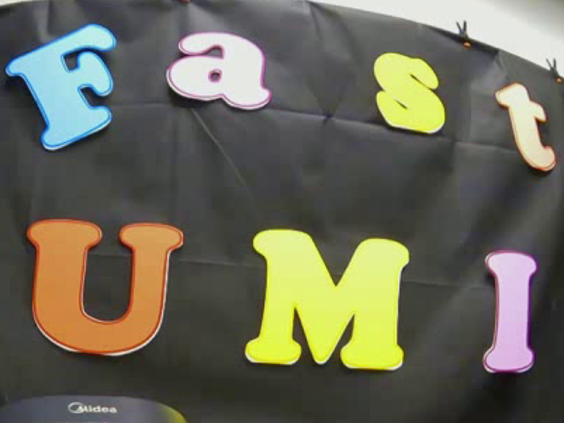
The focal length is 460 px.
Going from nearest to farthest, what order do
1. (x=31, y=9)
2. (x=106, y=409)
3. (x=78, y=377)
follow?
(x=106, y=409) < (x=78, y=377) < (x=31, y=9)

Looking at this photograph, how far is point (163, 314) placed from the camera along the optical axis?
840 mm

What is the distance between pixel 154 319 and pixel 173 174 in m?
0.34

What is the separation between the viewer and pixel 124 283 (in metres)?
0.84

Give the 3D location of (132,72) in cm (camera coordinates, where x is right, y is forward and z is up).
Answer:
(-30.2, 96.2, 37.4)

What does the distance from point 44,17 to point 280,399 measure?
1.15 m

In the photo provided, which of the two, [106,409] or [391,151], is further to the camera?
[391,151]

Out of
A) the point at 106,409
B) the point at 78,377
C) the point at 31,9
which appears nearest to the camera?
the point at 106,409

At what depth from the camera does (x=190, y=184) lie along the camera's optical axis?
92.6 cm

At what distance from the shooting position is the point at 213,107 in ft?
3.21

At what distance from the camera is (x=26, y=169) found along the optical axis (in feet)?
2.81

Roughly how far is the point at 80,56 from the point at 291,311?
2.602ft

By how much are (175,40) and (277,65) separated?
0.799ft

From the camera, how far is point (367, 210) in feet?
3.19

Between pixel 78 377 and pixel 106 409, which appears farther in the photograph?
pixel 78 377

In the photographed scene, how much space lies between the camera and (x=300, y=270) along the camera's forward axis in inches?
36.16

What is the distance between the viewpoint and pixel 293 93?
102.1 cm

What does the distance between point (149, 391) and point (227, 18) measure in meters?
1.00

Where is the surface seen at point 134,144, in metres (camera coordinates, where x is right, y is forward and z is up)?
(-0.301, 0.924, 0.170)

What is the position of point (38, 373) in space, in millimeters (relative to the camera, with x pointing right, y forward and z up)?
(-474, 739, -364)

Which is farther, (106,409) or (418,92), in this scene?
(418,92)

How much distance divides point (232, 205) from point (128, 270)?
10.35 inches

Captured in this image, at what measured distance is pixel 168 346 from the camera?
822 millimetres
